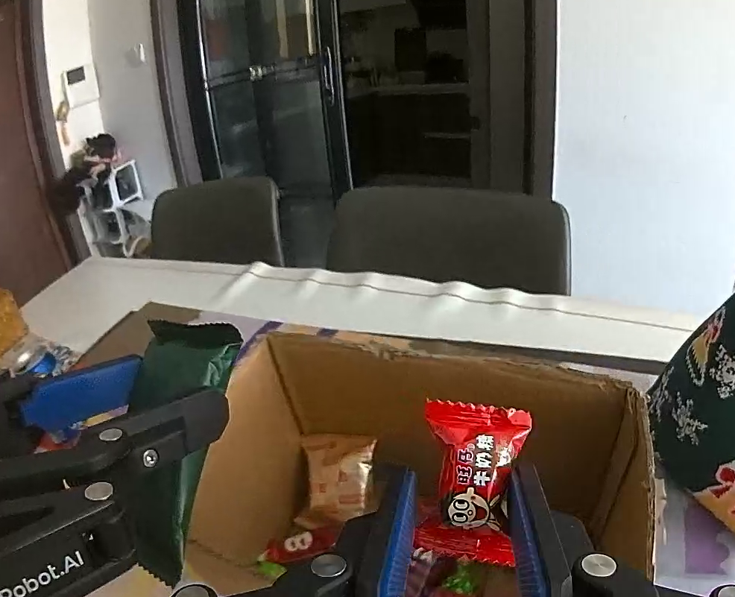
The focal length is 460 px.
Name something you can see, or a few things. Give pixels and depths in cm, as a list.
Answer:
- red candy wrapper [477, 475]: 10.8 cm
- brown cardboard box [626, 460]: 20.0 cm

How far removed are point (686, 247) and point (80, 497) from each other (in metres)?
1.430

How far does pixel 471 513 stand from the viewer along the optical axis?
0.105 metres

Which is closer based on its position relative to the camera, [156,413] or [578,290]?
[156,413]

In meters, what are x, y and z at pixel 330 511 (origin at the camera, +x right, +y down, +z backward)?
(-0.030, 0.145, -0.293)

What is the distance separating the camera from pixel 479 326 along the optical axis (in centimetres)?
54.3

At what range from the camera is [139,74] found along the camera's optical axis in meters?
1.718

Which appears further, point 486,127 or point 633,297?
point 486,127

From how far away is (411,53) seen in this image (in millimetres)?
3261

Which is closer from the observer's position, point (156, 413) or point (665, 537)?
point (156, 413)

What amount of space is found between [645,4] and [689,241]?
70.0cm

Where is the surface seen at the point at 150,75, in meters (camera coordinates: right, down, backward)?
(-0.996, -0.985, -1.696)

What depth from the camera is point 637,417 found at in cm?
19.4

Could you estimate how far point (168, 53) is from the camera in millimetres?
1633

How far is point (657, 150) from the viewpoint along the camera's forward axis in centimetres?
102.0

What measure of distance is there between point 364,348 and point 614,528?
177mm

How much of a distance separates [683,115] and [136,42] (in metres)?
2.106

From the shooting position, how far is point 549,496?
0.903ft
